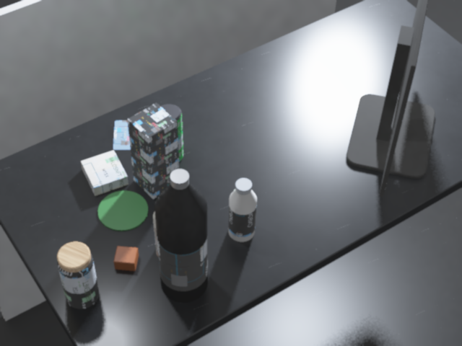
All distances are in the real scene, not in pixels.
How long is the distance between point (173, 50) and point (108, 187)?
0.584 m

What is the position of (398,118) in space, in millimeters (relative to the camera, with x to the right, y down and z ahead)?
(282, -92, 1409)

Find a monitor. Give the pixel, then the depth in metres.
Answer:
(414, 122), 1.832 metres

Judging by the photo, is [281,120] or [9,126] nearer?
[281,120]

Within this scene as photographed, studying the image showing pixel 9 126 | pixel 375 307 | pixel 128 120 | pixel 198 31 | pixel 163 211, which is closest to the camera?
pixel 163 211

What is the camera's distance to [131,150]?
1647 millimetres

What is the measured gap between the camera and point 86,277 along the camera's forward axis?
145.4cm

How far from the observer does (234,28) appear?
2.234m

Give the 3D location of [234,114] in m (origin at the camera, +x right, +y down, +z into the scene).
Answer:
(0.007, -0.129, 1.851)

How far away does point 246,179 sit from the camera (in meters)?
1.542

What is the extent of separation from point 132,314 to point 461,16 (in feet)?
8.061

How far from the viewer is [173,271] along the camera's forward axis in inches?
57.59

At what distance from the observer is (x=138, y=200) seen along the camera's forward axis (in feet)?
5.532

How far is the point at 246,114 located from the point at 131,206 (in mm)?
355

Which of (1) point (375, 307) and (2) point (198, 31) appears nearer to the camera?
(2) point (198, 31)

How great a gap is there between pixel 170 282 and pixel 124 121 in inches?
18.58

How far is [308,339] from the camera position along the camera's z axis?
2501mm

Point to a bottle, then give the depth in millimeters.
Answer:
[182, 239], 1386 millimeters

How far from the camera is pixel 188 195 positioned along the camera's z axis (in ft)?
4.410
